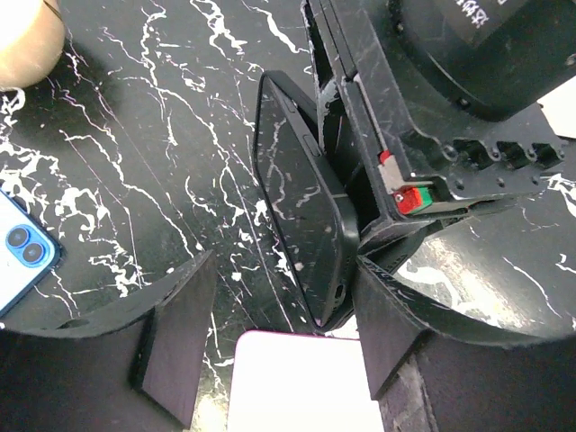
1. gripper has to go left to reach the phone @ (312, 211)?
nope
